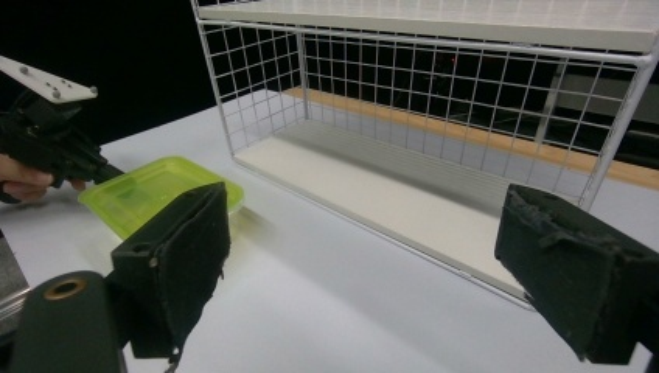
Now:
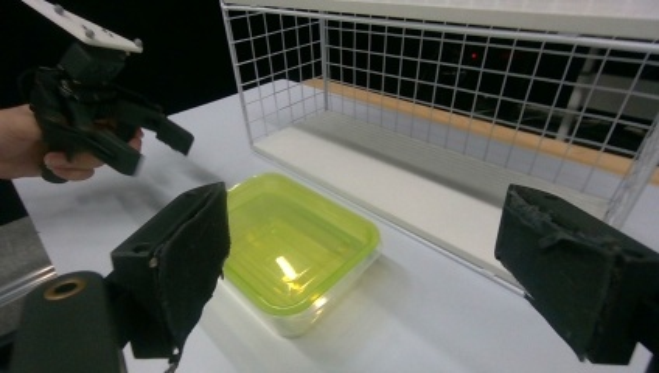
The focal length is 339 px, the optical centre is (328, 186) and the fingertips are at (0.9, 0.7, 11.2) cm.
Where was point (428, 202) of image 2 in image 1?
[406, 207]
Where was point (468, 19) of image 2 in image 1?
[437, 31]
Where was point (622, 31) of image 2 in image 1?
[578, 42]
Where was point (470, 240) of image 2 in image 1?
[447, 242]
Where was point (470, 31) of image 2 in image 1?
[439, 43]
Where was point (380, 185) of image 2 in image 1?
[359, 192]
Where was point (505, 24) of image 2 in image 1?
[472, 35]
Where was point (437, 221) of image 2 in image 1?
[415, 225]
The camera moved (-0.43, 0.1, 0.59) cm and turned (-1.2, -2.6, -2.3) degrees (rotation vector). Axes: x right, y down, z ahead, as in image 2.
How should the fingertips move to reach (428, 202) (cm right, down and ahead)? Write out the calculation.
Same point in image 1: (406, 207)
Lens distortion: small
Without the rotation = (406, 207) rotated by (1.2, 2.6, 2.3) degrees = (421, 204)
Shift in x = 421 - 428 = -7 px, too small to triangulate
Depth ≈ 34.6 cm
Right of the camera = (x - centre x) × depth / focal length = (428 - 328) × 34.6 / 339 = 10.2 cm
Down from the camera = (y - centre y) × depth / focal length = (202 - 186) × 34.6 / 339 = 1.6 cm
Offset = (right, down, depth) - fingertips = (10.2, 1.6, 34.6) - (0.9, 0.7, 11.2) = (9.3, 0.9, 23.4) cm
Would the fingertips close on that exact spot? no
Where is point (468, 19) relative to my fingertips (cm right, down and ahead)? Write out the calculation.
Same point in image 1: (437, 31)
Lens distortion: small
Without the rotation = (437, 31) rotated by (1.2, 2.6, 2.3) degrees = (462, 25)
Shift in x = 462 - 468 = -6 px, too small to triangulate
Depth ≈ 22.5 cm
Right of the camera ≈ 9.4 cm
Down from the camera ≈ -11.2 cm
Offset = (right, down, depth) - fingertips = (9.4, -11.2, 22.5) - (0.9, 0.7, 11.2) = (8.5, -11.9, 11.3) cm
Would the fingertips close on that exact spot? no
